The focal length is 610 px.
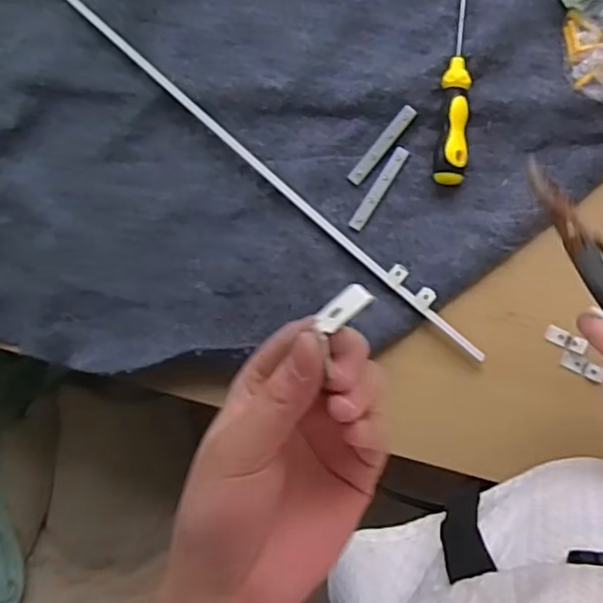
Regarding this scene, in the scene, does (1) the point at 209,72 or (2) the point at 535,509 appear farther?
(1) the point at 209,72

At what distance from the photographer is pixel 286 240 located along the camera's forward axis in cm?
61.9

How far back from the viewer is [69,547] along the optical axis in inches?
42.13

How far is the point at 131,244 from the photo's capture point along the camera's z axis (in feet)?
2.202

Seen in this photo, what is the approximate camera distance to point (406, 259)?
589mm

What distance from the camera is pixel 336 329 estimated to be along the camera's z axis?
0.230m

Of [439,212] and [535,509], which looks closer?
[535,509]

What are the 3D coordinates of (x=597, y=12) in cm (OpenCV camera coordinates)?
(26.9, -26.3, 50.5)

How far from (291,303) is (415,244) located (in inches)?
5.48

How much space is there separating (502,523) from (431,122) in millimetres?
367

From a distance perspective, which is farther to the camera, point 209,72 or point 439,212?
point 209,72

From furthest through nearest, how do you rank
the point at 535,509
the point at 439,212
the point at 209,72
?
the point at 209,72
the point at 439,212
the point at 535,509

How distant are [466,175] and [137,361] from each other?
0.384m

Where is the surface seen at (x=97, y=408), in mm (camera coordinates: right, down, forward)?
(-332, 170, 1090)

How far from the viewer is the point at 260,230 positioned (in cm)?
63.3

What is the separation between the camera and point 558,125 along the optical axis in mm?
541

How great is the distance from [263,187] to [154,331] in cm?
18.6

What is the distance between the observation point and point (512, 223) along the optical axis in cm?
55.9

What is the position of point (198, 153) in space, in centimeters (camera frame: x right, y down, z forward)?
(-10.5, -16.1, 65.4)

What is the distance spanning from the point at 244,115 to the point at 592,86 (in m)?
0.347

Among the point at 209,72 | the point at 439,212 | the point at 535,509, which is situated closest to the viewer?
the point at 535,509

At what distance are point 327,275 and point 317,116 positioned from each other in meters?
0.164

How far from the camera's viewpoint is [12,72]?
0.711 m
